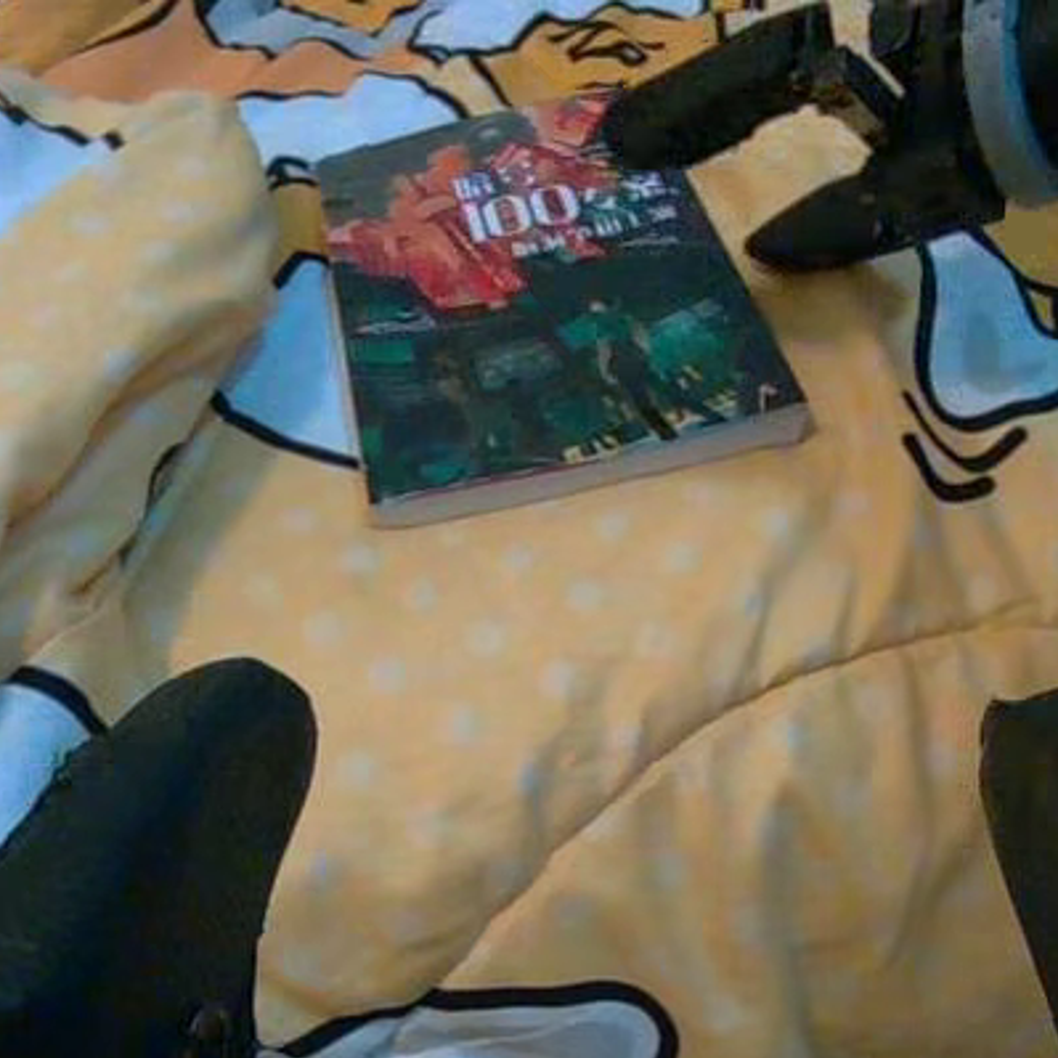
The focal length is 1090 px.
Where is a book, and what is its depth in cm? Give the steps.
Position in the image: (552, 332)
Endpoints: (341, 347), (728, 257)
Size in pixels = √((728 − 341)² + (347 − 257)²) = 397 px
True size ≈ 14.3 cm
Depth = focal length × true size / size in pixels = 1090 × 14.3 / 397 = 39.3 cm
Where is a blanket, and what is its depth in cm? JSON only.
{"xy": [648, 974], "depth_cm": 30.4}
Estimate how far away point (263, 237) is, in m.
0.372
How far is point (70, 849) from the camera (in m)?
0.068
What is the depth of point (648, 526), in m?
0.332
